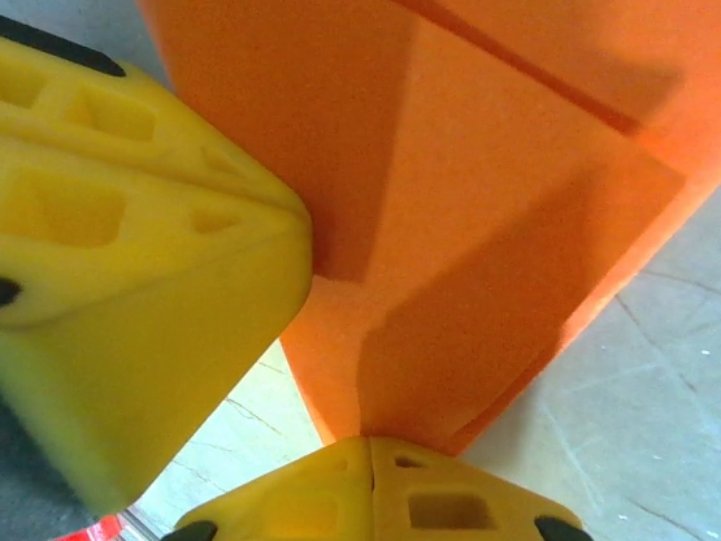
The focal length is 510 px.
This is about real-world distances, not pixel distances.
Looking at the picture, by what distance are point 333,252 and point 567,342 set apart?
33mm

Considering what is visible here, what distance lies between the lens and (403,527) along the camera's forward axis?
6.1 cm

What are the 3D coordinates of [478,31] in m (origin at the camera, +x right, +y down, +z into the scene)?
(0.012, -0.024, 0.050)

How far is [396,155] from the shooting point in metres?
0.06

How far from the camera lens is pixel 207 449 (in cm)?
12.8

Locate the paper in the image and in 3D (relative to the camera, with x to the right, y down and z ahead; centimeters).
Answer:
(477, 180), at (1.3, -1.0, 5.6)

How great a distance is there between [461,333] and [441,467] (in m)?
0.02

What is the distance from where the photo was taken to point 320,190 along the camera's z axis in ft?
0.22

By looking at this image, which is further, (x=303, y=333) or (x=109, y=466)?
(x=303, y=333)

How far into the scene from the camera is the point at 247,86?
6.8 centimetres

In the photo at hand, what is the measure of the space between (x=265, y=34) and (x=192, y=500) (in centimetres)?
13.4

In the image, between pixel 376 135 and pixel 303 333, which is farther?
pixel 303 333

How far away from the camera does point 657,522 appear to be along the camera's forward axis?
6.6 cm

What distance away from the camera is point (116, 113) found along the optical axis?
0.225 ft

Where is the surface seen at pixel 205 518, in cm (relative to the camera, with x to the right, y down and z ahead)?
(-2.0, 3.2, 6.5)

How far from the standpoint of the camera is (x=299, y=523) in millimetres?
72

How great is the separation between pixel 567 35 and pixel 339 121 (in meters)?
0.03
